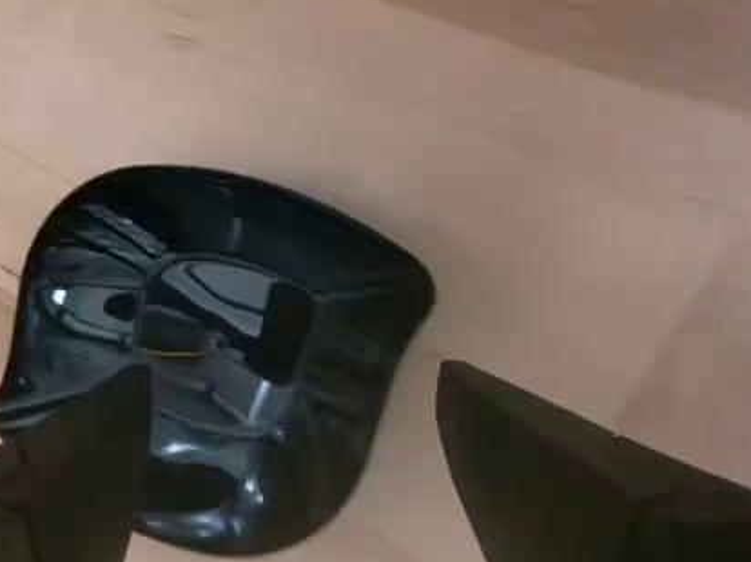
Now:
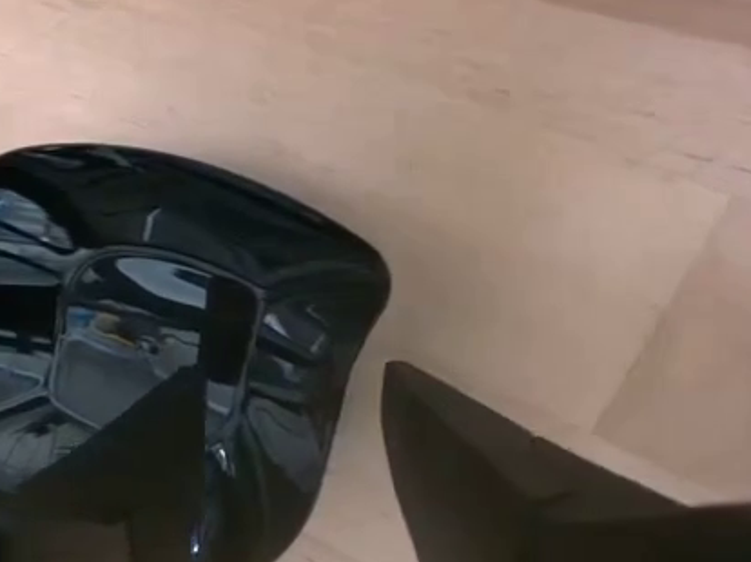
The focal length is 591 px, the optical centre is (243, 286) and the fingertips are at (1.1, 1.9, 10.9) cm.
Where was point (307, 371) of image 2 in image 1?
[355, 369]
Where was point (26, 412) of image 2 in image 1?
[109, 393]
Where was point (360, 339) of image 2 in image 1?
[404, 343]
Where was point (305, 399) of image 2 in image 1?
[353, 395]
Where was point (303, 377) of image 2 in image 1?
[352, 375]
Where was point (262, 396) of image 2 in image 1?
[313, 389]
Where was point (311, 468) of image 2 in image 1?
[354, 457]
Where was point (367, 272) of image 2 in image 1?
[415, 285]
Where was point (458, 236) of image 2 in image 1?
[493, 257]
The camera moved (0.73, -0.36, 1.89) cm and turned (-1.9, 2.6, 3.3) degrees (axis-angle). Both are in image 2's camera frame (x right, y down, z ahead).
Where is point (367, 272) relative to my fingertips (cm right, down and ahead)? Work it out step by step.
Match in image 1: (415, 285)
Lens distortion: small
With the camera's turn undone = (415, 285) rotated by (1.9, -2.6, -3.3) degrees = (386, 257)
Disparity in x = 386 - 367 = 19 px
Pixels from centre = 386 - 243 = 143 px
Depth = (focal length * move right - pixels from centre * move ahead) / disparity = (591 * 0.73 - 143 * 1.89) / 19 = (431.43 - 270.27) / 19 = 161.16 / 19 = 8.5 cm
Right of the camera = (x - centre x) * depth / focal length = (367 - 243) * 8.5 / 591 = 1.8 cm
Down from the camera = (y - centre y) * depth / focal length = (272 - 286) * 8.5 / 591 = -0.2 cm
Offset = (right, down, depth) - fingertips = (1.8, -0.2, 8.5) - (1.1, 1.9, 10.9) = (0.7, -2.1, -2.4) cm
Between the fingers? no
